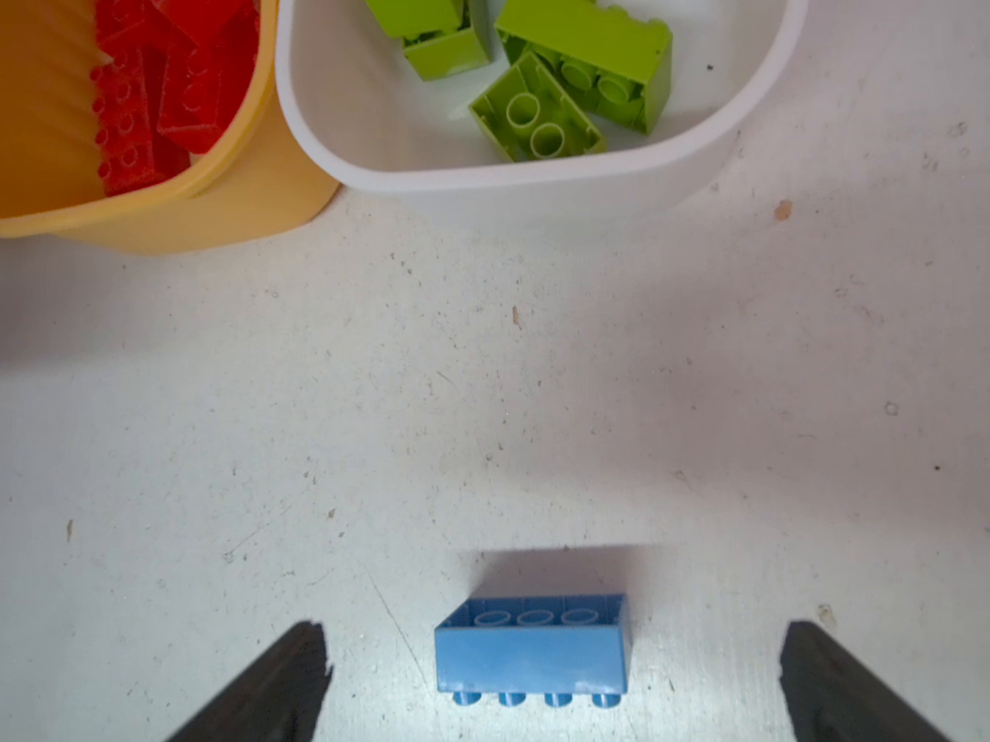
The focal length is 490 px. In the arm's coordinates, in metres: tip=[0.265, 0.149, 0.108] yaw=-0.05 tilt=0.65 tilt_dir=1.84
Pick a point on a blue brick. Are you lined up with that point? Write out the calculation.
Blue brick: at (524, 646)
Where the gripper would land, going straight down: (605, 545)
Gap right in the image ≈ -0.023 m
Gap up in the image ≈ -0.025 m
Image right, in the arm's axes = (cos(yaw), sin(yaw)) = (cos(-0.05), sin(-0.05)) = (0.999, -0.050)
Image up, in the arm's axes = (-sin(yaw), cos(yaw)) = (0.050, 0.999)
Move = gap right * image right + gap up * image up = -0.023 * (0.999, -0.050) + (-0.025) * (0.050, 0.999) = (-0.024, -0.024) m
New position = tip + move = (0.265, 0.149) + (-0.024, -0.024) = (0.241, 0.125) m
Length of the move = sqrt((-0.024)^2 + (-0.024)^2) = 0.034 m
Lined up (within 0.02 m)? 0.034 >= 0.02, so no
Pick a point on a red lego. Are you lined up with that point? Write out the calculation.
Red lego: at (142, 160)
Where the gripper would land, going straight down: (605, 545)
Gap right in the image ≈ -0.205 m
Gap up in the image ≈ 0.160 m
Image right, in the arm's axes = (cos(yaw), sin(yaw)) = (cos(-0.05), sin(-0.05)) = (0.999, -0.050)
Image up, in the arm's axes = (-sin(yaw), cos(yaw)) = (0.050, 0.999)
Move = gap right * image right + gap up * image up = -0.205 * (0.999, -0.050) + 0.160 * (0.050, 0.999) = (-0.197, 0.170) m
New position = tip + move = (0.265, 0.149) + (-0.197, 0.170) = (0.068, 0.319) m
Length of the move = sqrt((-0.197)^2 + 0.170^2) = 0.260 m
Lined up (within 0.02 m)? 0.260 >= 0.02, so no
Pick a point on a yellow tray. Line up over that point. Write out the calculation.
Yellow tray: at (15, 160)
Where the gripper would land, going straight down: (605, 545)
Gap right in the image ≈ -0.251 m
Gap up in the image ≈ 0.155 m
Image right, in the arm's axes = (cos(yaw), sin(yaw)) = (cos(-0.05), sin(-0.05)) = (0.999, -0.050)
Image up, in the arm's axes = (-sin(yaw), cos(yaw)) = (0.050, 0.999)
Move = gap right * image right + gap up * image up = -0.251 * (0.999, -0.050) + 0.155 * (0.050, 0.999) = (-0.243, 0.167) m
New position = tip + move = (0.265, 0.149) + (-0.243, 0.167) = (0.022, 0.316) m
Length of the move = sqrt((-0.243)^2 + 0.167^2) = 0.295 m
Lined up to begin with (within 0.02 m)? 0.295 >= 0.02, so no
